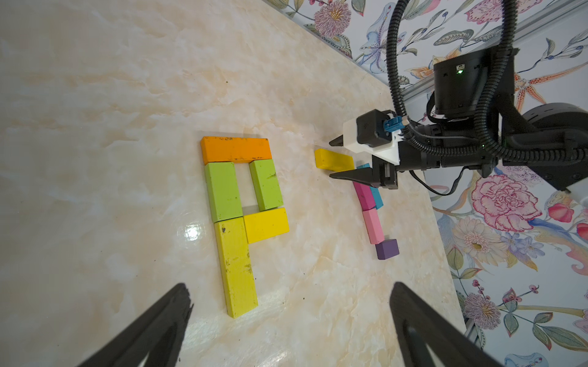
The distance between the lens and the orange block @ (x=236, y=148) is 246 mm.
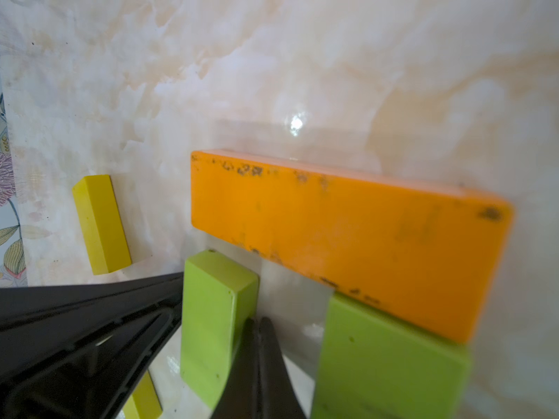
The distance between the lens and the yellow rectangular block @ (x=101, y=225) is 142 mm.
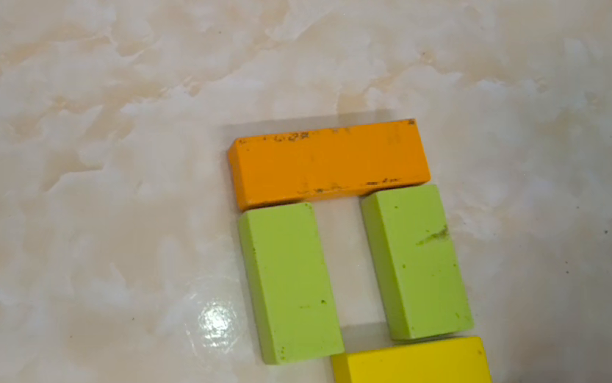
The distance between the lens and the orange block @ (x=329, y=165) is 231 mm.
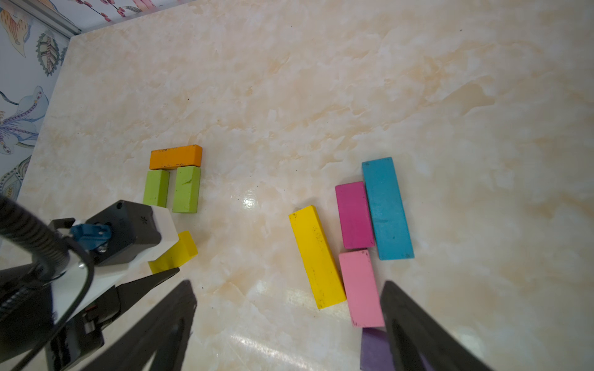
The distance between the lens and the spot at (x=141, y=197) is 335 mm.
